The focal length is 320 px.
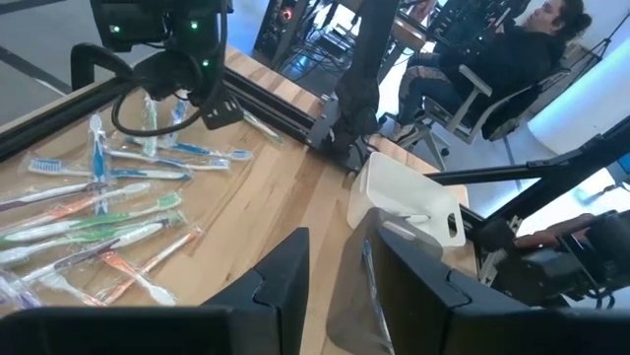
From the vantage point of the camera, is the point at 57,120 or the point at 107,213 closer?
the point at 107,213

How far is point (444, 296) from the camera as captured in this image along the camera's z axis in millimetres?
62

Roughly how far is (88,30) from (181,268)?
2.110 metres

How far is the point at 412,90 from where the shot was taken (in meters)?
2.171

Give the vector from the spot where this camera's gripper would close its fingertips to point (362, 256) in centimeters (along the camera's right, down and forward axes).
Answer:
(5.5, 8.9, 34.3)

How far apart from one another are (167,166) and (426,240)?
1.356ft

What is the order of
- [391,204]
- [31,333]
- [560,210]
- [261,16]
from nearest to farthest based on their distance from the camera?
[31,333], [391,204], [261,16], [560,210]

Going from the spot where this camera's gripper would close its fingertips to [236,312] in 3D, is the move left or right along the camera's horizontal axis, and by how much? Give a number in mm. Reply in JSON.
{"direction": "left", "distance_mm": 19}

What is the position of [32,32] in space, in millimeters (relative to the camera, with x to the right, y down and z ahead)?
(-1488, -776, 1653)

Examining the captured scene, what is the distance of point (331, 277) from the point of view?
474 millimetres

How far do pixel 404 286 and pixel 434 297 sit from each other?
0.049 ft

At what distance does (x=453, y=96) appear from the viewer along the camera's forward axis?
2.021m

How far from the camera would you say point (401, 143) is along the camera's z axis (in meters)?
2.438

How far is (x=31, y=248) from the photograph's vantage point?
1.043 ft

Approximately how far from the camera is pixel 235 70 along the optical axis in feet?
2.317

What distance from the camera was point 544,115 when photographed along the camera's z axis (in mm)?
3806

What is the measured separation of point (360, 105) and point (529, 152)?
3913mm

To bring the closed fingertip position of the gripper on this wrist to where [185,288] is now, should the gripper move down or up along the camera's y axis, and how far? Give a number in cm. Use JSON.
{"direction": "down", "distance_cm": 10.8}

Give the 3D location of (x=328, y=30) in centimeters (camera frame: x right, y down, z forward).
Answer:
(9.7, -130.1, 275.0)

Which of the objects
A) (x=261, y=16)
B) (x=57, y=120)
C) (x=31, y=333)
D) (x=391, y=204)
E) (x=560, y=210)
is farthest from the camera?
(x=560, y=210)

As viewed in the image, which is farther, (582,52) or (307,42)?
(582,52)

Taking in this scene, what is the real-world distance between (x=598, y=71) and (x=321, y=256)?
14.464 feet

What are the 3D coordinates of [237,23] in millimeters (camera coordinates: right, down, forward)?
(-650, -1285, 2592)

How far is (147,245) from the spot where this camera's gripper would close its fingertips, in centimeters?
35.4

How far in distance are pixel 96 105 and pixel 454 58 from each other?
6.448 feet

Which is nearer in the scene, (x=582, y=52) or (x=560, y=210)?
(x=560, y=210)

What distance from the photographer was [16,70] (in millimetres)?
1483
